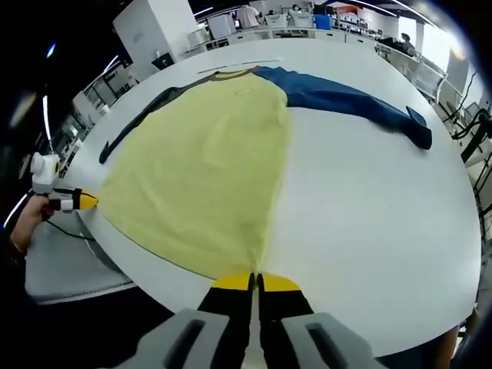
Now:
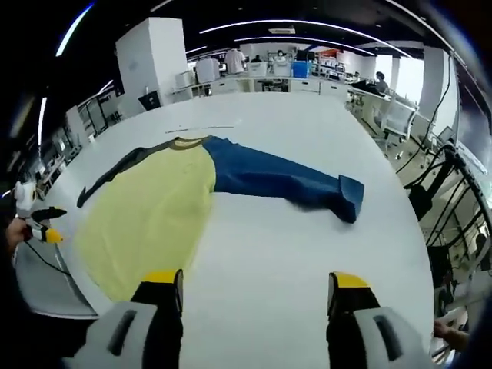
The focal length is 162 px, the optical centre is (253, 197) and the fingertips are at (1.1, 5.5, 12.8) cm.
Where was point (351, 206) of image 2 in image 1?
[428, 132]
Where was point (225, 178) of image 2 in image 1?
[297, 95]
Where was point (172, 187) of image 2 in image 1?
[229, 108]
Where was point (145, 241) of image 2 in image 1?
[204, 166]
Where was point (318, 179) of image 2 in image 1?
[389, 106]
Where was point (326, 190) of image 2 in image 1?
[401, 115]
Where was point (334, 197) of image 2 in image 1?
[411, 122]
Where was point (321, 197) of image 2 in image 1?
[400, 120]
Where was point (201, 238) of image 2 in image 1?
[288, 150]
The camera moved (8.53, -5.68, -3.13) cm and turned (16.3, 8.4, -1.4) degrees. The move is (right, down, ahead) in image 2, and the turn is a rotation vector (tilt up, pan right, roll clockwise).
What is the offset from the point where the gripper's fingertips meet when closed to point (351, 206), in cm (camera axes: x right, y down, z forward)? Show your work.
Same point in image 1: (428, 132)
Lens distortion: too large to triangulate
Depth by eye ≈ 19.9 cm
Right of the camera ≈ 13.8 cm
Down from the camera ≈ 1.3 cm
From the fingertips = (right, down, depth) - fingertips = (13.8, 1.3, 19.9) - (1.1, 5.5, 12.8) = (12.7, -4.2, 7.1) cm
Is that point where the fingertips would close? no
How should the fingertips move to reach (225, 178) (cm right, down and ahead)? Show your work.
Same point in image 1: (297, 95)
Lens distortion: too large to triangulate
Depth by eye ≈ 27.8 cm
Right of the camera = (x - centre x) * depth / focal length = (225 - 253) * 27.8 / 162 = -4.8 cm
Down from the camera = (y - centre y) * depth / focal length = (178 - 197) * 27.8 / 162 = -3.3 cm
From the fingertips = (right, down, depth) - fingertips = (-4.8, -3.3, 27.8) - (1.1, 5.5, 12.8) = (-5.9, -8.8, 15.0) cm
Is that point where the fingertips would close? no
